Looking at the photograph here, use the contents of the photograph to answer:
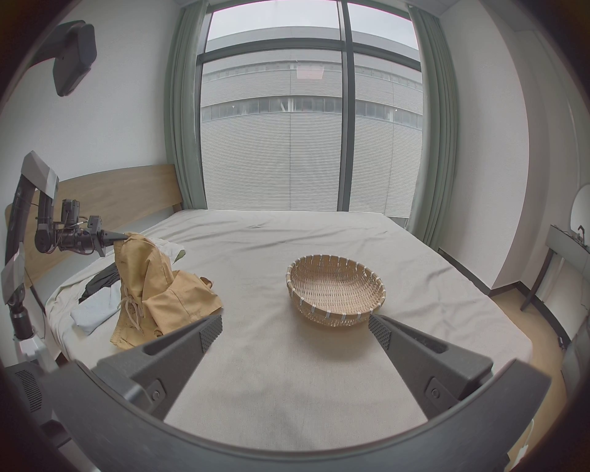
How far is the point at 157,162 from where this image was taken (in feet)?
3.63

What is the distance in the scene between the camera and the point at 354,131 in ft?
3.73

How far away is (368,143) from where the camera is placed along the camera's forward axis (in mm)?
1184

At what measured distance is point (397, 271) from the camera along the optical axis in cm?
55.1

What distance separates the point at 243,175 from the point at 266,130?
47.1cm

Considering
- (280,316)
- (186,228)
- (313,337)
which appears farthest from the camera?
(186,228)

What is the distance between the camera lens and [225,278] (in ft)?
1.75

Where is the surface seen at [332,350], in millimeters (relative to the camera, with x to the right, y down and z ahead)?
(82, 248, 297)

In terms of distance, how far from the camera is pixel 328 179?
4.671ft

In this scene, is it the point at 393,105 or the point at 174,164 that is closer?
the point at 393,105

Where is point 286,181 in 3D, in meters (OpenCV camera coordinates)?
(-0.076, -0.512, 1.438)

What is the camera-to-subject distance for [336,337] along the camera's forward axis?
1.073ft

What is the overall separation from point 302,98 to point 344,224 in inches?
46.38

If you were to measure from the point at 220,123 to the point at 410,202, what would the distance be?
1982mm

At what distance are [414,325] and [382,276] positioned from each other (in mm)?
227

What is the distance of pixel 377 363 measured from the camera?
0.26 meters

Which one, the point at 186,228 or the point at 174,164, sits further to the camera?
the point at 174,164

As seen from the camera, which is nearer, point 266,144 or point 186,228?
point 186,228

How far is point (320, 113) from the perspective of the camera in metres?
1.19

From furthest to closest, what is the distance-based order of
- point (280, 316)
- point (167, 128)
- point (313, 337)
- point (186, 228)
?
point (167, 128) > point (186, 228) > point (280, 316) > point (313, 337)

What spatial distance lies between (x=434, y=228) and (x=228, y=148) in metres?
2.16

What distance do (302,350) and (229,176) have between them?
154.0 cm

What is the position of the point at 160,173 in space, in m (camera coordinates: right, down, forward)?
(-1.193, -0.564, 1.092)
